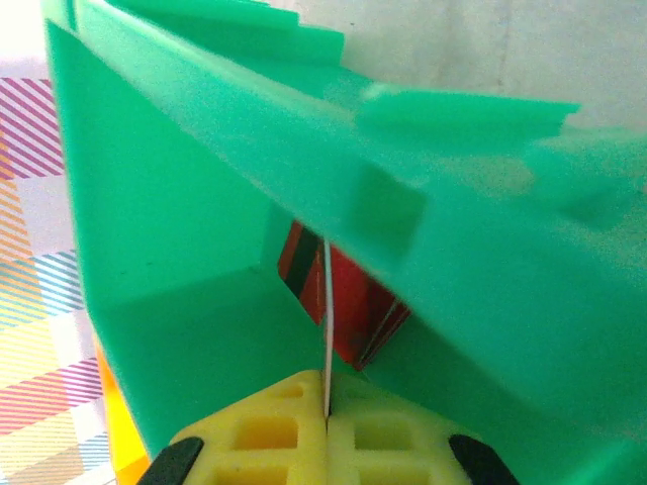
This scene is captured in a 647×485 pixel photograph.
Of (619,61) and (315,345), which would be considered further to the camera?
(315,345)

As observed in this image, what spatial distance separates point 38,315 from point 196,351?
398mm

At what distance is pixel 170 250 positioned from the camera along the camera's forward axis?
151mm

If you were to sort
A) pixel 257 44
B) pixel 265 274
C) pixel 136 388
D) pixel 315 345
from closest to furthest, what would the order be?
1. pixel 257 44
2. pixel 136 388
3. pixel 315 345
4. pixel 265 274

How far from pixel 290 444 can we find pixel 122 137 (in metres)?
0.100

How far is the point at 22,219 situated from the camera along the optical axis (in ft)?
1.228

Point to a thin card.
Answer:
(329,304)

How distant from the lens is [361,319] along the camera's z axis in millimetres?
137

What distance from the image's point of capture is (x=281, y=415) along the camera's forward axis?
70 millimetres

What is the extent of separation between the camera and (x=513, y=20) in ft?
0.293

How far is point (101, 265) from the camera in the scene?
141 mm

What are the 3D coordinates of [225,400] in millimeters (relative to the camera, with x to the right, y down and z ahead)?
(-31, 52, 130)

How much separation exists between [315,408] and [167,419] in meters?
0.071

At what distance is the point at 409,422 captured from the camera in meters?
0.067

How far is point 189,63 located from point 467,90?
0.255 feet

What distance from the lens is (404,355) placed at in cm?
13.4

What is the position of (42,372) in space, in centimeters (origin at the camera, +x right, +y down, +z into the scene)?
(-33.8, 15.7, 48.1)

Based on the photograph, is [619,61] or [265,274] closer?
[619,61]
